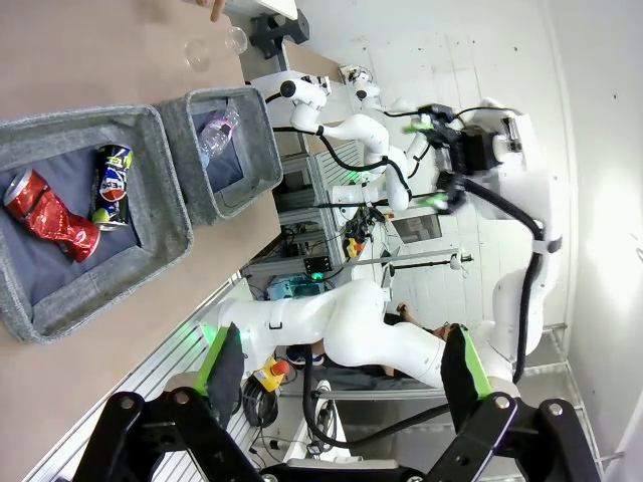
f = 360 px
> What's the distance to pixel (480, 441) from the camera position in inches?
3.3 in
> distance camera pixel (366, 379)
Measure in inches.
100.9 in
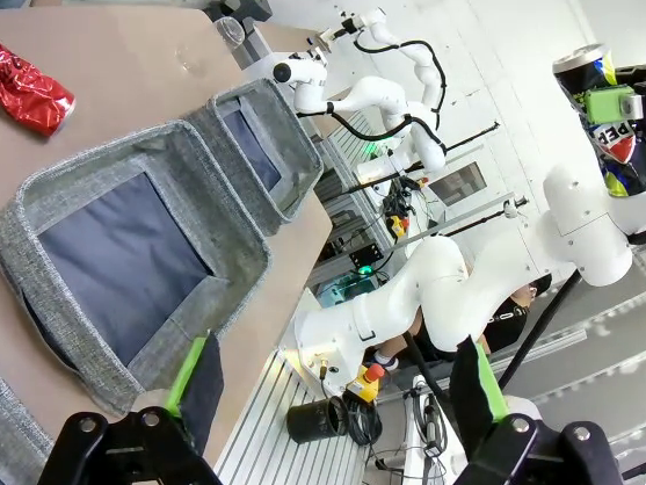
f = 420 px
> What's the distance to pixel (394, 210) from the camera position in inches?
87.5 in
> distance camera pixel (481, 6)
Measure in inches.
108.3 in
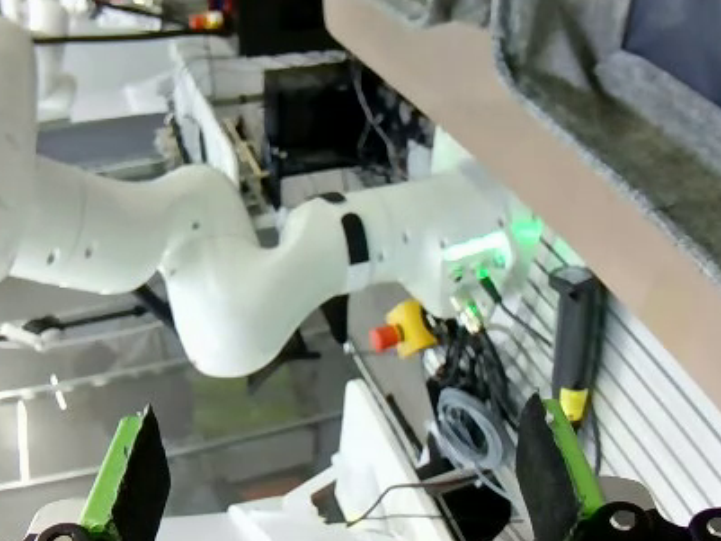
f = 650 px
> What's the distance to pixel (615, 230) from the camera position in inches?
16.1 in
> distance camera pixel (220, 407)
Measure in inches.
147.8 in
